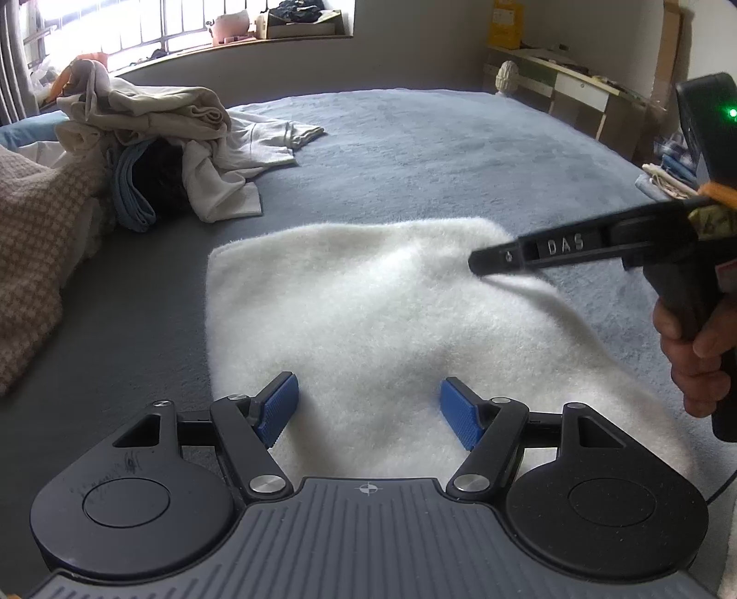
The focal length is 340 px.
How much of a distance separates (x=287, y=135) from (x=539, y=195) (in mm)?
392

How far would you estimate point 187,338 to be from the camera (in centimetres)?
23.3

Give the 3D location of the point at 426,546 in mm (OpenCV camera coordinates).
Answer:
(9, 40, 45)

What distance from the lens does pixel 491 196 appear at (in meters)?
0.41

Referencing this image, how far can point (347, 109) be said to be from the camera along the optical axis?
25.12 inches

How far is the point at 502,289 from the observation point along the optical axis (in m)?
0.20

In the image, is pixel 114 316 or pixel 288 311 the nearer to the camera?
pixel 288 311

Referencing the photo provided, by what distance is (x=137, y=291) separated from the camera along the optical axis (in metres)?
0.26

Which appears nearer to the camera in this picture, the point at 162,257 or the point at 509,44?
the point at 162,257

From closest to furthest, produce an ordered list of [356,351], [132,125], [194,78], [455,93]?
[356,351]
[132,125]
[455,93]
[194,78]

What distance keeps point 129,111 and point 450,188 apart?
0.41 meters

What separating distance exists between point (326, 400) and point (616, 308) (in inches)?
11.89

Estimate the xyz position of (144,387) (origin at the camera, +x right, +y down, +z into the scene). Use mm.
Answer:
(-160, 62, 200)

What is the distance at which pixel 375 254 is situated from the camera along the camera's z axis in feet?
0.77

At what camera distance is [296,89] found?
49.16 inches

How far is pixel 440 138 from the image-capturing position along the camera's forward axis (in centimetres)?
54.3

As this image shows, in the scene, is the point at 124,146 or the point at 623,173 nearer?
the point at 124,146

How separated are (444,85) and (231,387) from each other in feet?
5.85

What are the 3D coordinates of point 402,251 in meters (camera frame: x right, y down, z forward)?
(0.022, -0.033, 0.231)

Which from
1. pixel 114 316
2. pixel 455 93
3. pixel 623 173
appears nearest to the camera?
pixel 114 316

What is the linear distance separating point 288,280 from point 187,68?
1380 millimetres

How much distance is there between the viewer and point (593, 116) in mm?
1123
